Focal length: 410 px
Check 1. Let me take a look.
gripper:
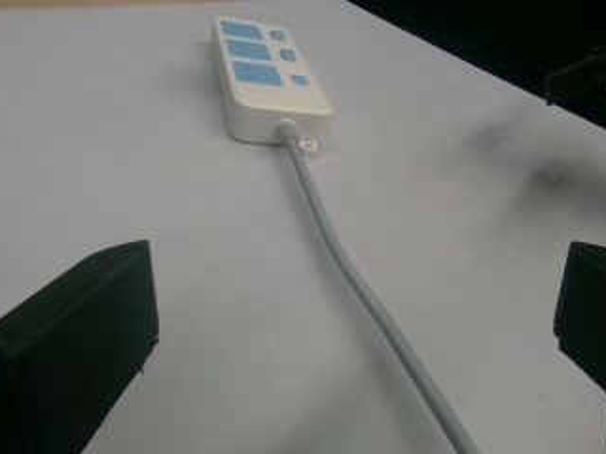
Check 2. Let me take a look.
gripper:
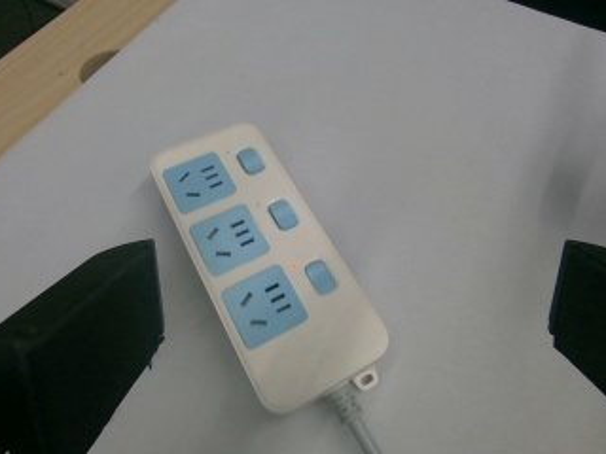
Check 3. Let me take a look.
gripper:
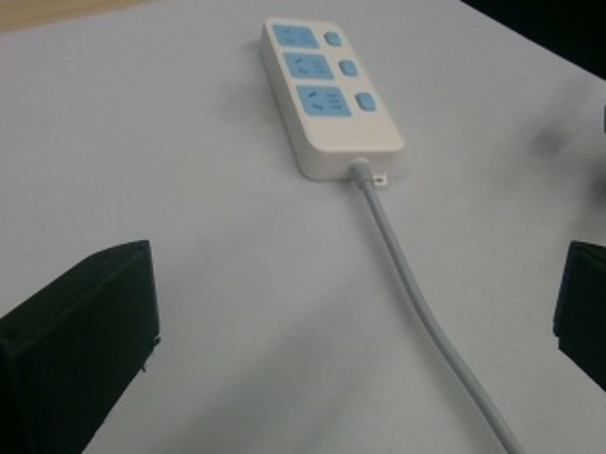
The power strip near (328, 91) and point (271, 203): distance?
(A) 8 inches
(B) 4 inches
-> (B)
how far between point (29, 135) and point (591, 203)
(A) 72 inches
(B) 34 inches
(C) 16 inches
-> (C)
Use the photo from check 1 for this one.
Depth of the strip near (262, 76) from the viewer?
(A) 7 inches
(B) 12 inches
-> (B)
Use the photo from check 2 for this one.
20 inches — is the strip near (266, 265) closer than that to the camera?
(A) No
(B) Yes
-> (B)
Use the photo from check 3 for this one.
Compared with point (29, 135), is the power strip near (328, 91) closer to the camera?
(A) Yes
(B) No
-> (B)
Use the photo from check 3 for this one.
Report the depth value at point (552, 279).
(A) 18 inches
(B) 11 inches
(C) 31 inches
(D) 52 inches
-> (B)
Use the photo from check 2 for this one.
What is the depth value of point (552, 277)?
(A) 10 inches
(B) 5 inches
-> (A)
